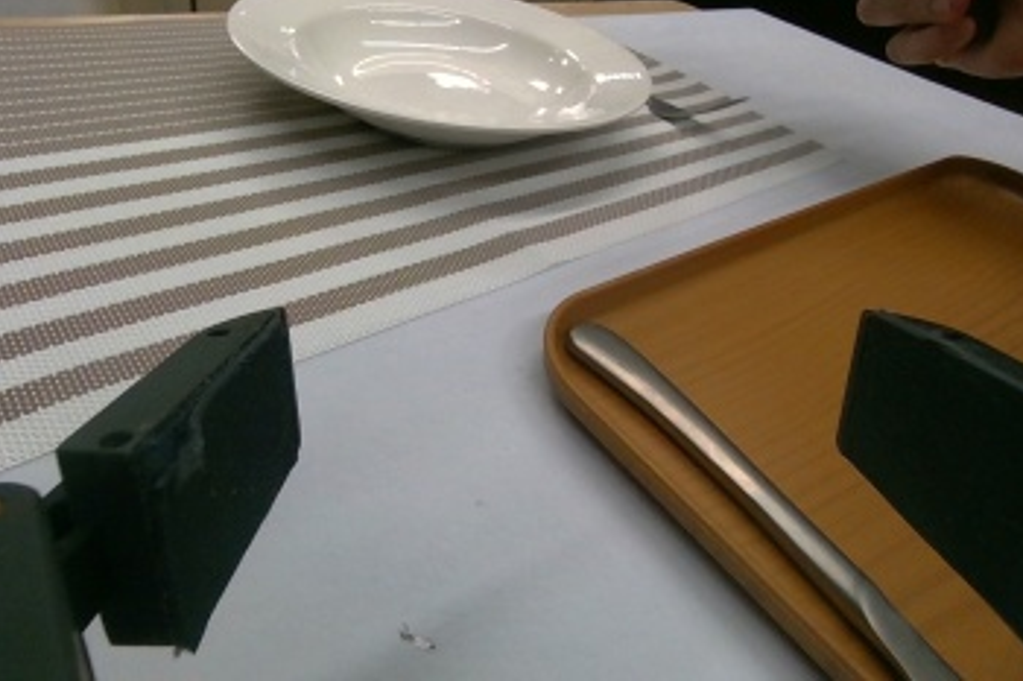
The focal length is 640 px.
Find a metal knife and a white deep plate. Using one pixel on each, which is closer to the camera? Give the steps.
Metal knife: pixel (603, 352), depth ≈ 20.1 cm
White deep plate: pixel (457, 65), depth ≈ 37.6 cm
Compare the depths: 20.1 < 37.6
Closer: metal knife
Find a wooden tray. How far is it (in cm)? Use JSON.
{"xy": [957, 246], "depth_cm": 31.5}
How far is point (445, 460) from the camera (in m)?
0.173
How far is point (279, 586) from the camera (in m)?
0.140
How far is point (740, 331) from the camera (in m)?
0.233
